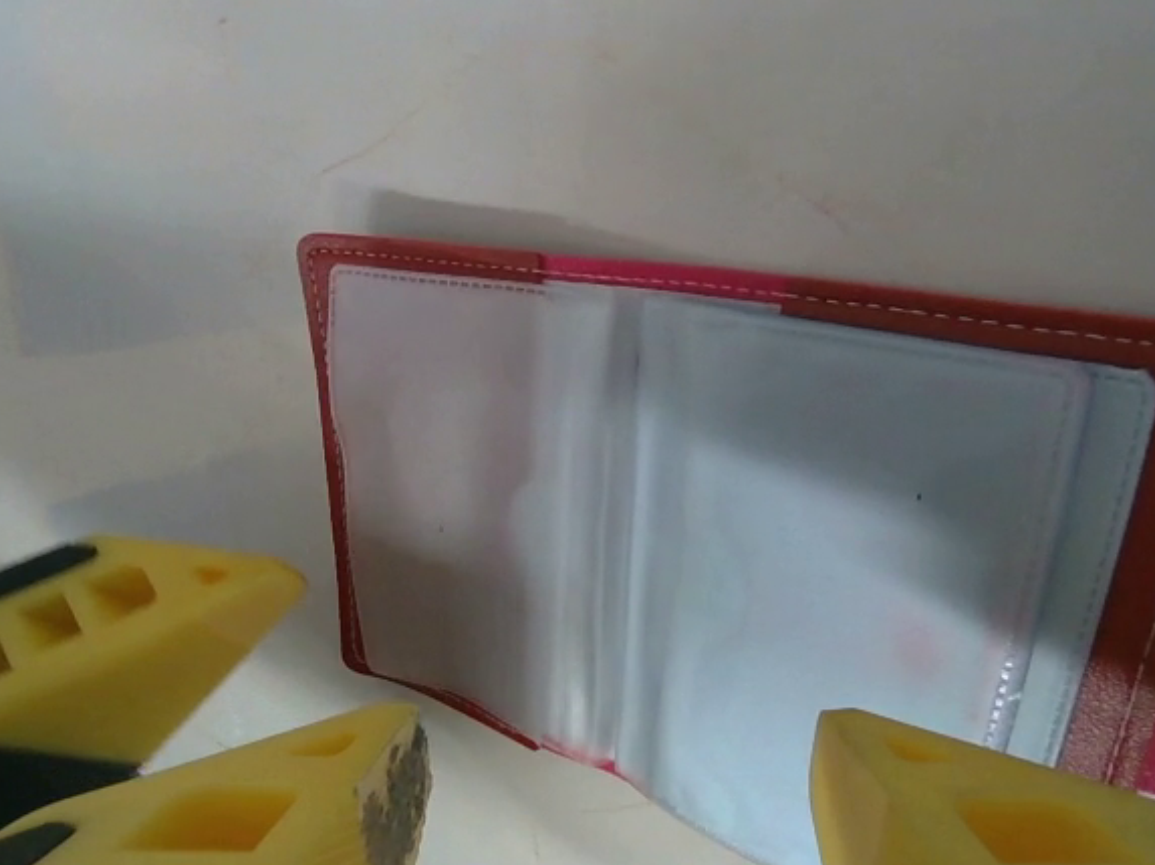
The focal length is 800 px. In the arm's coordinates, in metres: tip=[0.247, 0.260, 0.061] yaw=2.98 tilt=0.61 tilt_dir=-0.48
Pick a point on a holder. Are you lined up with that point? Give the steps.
Holder: pixel (775, 523)
Where the gripper would land if lowered straight down: (783, 591)
Error right in the image ≈ -0.002 m
Error up in the image ≈ 0.012 m
Image right, in the arm's axes = (cos(yaw), sin(yaw)) = (cos(2.98), sin(2.98)) = (-0.987, 0.161)
Image up, in the arm's axes = (-sin(yaw), cos(yaw)) = (-0.161, -0.987)
Move = error right * image right + error up * image up = -0.002 * (-0.987, 0.161) + 0.012 * (-0.161, -0.987) = (0.000, -0.012) m
Target = tip + move = (0.247, 0.260) + (0.000, -0.012) = (0.247, 0.248) m
Distance to move = sqrt(0.000^2 + (-0.012)^2) = 0.012 m
Lined up (within 0.02 m)? 0.012 < 0.02, so yes
